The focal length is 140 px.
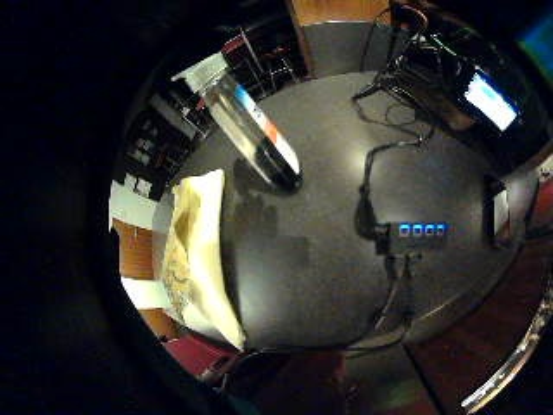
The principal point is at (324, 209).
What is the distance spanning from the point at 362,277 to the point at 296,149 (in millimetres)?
235

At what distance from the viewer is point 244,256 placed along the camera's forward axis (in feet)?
0.68

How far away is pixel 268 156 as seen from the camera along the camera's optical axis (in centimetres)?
14.1

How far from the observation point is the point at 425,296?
13.0 centimetres

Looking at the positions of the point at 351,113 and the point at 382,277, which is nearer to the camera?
the point at 382,277

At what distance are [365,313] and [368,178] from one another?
0.603ft

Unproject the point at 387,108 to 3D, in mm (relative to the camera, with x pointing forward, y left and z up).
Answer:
(231, -137, 216)

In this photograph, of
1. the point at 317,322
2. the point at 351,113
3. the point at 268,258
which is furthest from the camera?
the point at 351,113

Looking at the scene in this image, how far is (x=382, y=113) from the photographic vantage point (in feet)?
0.75

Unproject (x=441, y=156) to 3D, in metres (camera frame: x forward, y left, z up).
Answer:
(0.180, -0.206, 0.093)

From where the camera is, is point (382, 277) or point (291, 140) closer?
point (382, 277)

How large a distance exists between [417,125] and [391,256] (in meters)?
0.25

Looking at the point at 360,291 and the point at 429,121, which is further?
the point at 429,121

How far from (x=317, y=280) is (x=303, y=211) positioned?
0.10 metres

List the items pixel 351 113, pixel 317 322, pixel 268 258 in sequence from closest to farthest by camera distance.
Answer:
1. pixel 317 322
2. pixel 268 258
3. pixel 351 113

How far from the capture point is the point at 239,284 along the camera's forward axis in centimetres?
19.4

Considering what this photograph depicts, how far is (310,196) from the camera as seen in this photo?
21.0 cm

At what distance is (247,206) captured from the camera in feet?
0.76

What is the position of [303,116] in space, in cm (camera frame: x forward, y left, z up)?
(27.1, 4.6, 20.7)

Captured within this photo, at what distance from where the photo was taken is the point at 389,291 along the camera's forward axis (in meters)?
0.15

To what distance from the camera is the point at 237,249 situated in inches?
8.37

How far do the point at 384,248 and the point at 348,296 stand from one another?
7.8 cm

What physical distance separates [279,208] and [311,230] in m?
0.07
